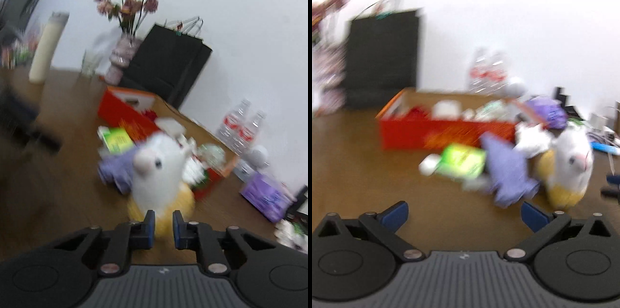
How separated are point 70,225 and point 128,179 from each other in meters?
0.099

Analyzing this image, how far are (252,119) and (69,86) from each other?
0.612 metres

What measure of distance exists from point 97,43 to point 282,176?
116.2 centimetres

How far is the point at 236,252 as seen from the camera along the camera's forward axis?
0.066m

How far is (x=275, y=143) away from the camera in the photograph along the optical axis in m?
0.541

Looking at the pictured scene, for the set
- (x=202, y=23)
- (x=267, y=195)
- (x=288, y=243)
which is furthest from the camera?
(x=202, y=23)

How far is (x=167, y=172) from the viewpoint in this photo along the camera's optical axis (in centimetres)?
17.2

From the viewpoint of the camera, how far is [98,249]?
75 mm

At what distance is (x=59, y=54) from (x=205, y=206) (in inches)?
59.18

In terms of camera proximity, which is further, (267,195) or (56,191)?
(267,195)

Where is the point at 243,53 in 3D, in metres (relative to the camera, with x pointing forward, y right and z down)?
(0.544, 0.319, -0.381)

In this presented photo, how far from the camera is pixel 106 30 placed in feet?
2.886

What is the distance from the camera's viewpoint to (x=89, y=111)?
436mm

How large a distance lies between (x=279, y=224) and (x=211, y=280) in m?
0.499

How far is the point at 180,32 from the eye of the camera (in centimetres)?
55.8

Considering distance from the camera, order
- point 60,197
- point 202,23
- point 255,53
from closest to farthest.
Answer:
point 60,197
point 255,53
point 202,23

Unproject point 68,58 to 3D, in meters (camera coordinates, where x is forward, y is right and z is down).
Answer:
(1.096, -0.624, -0.708)

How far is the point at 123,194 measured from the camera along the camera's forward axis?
0.266m

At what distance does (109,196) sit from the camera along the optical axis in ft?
0.825

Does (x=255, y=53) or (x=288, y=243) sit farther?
(x=255, y=53)

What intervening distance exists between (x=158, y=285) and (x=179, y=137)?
0.469 m

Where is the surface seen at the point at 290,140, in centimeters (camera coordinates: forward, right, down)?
(50.6, 47.0, -5.9)

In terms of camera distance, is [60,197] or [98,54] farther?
[98,54]
